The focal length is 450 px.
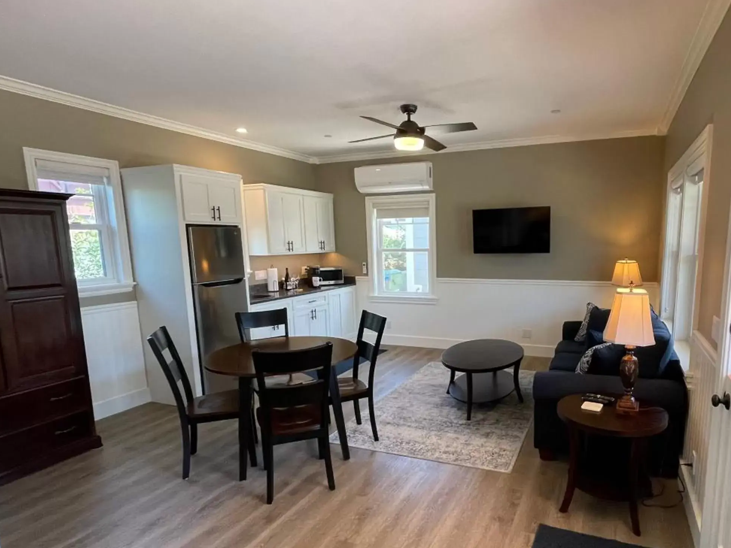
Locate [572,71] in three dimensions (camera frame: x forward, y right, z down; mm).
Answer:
(3078, 1495, -1427)

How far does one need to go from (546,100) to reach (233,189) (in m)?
3.14

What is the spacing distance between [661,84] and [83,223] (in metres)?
4.89

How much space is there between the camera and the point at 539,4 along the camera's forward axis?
2250mm

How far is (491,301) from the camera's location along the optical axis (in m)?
5.64

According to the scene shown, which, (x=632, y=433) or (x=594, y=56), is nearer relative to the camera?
(x=632, y=433)

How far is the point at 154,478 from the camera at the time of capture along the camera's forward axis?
3126mm

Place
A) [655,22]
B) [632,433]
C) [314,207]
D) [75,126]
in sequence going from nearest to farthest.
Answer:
[632,433] < [655,22] < [75,126] < [314,207]

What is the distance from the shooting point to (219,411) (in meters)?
3.09

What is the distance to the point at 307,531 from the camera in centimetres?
239

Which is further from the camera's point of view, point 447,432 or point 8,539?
point 447,432

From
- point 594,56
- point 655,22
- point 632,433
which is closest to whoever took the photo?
point 632,433

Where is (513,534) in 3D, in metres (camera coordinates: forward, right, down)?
(2.14, 0.79, 1.38)

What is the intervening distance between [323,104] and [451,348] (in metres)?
2.44

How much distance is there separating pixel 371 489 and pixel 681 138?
11.6ft

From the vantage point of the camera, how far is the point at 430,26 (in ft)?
8.40

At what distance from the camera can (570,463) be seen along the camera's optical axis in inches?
87.6

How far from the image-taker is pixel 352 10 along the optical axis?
95.9 inches

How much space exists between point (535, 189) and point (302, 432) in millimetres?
4038

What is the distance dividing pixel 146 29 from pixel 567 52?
2.46 metres

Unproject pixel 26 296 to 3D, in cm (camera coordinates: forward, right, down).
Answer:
(348, -224, 18)

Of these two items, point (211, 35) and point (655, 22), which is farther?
point (211, 35)

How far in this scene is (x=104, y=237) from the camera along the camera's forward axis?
448 cm
